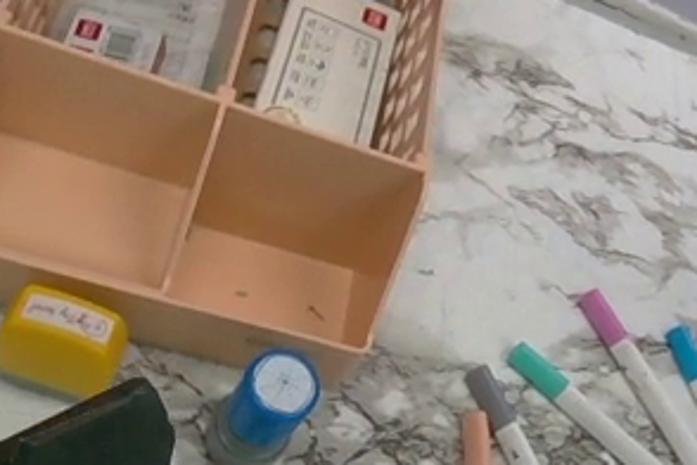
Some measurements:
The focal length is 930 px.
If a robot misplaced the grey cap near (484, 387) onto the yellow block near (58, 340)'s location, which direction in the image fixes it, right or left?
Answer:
right
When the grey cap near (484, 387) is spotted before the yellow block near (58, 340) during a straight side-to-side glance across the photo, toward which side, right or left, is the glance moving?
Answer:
left
